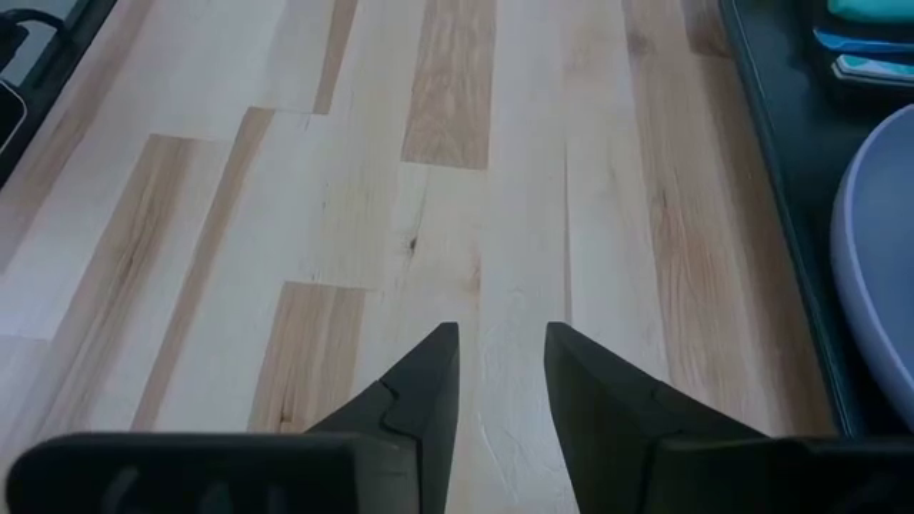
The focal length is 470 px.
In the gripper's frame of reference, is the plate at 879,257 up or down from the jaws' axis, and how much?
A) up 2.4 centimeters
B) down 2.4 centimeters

B

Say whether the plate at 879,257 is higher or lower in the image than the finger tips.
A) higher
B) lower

A

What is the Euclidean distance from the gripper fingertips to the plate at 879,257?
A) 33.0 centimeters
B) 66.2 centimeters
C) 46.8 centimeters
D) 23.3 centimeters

D

